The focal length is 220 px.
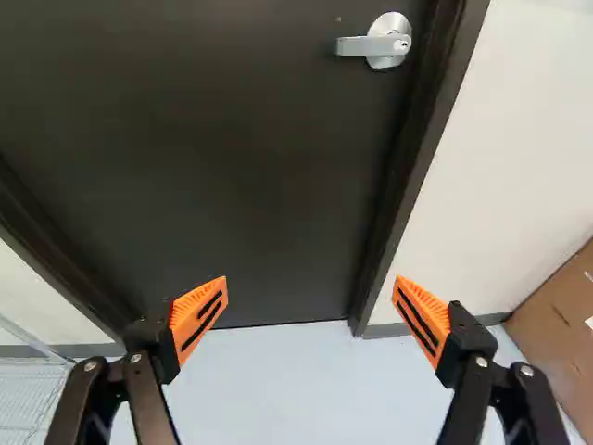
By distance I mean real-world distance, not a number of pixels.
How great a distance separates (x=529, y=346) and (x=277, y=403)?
1019 mm

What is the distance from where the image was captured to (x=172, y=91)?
1.378ft

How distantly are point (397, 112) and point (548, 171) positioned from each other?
43.2cm

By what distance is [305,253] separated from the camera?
2.406 feet

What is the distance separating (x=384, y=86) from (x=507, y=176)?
1.263 ft

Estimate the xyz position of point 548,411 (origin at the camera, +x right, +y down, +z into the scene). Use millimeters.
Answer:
(96, 70, 81)

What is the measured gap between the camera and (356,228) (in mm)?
679

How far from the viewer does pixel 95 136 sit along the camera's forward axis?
463mm

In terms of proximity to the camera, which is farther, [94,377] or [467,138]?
[467,138]

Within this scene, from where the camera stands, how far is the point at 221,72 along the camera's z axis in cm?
40.7

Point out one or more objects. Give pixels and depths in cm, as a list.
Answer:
- round plate (388, 21): 37.1 cm

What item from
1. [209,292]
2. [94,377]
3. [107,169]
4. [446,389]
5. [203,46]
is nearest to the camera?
[94,377]

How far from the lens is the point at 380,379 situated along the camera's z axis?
821mm

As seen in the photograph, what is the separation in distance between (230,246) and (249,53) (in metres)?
0.488

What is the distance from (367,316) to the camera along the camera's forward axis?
853 mm

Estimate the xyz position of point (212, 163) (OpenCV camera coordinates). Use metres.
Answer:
(-0.215, -0.160, 0.518)

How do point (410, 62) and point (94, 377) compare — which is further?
point (410, 62)

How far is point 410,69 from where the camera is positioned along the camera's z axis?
0.428m
